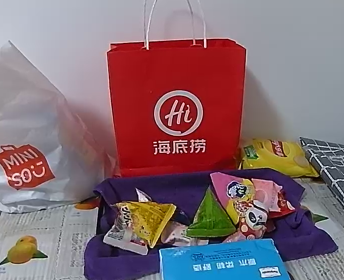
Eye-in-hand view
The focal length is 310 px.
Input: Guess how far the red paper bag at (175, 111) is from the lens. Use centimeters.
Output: 53.4 centimeters
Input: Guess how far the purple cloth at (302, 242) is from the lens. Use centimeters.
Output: 40.8 centimeters
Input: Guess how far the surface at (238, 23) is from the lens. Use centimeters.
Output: 60.5 centimeters
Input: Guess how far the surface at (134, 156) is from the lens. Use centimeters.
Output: 56.5 centimeters
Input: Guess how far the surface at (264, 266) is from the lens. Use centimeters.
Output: 33.7 centimeters
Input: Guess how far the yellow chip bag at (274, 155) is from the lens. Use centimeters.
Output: 62.8 centimeters
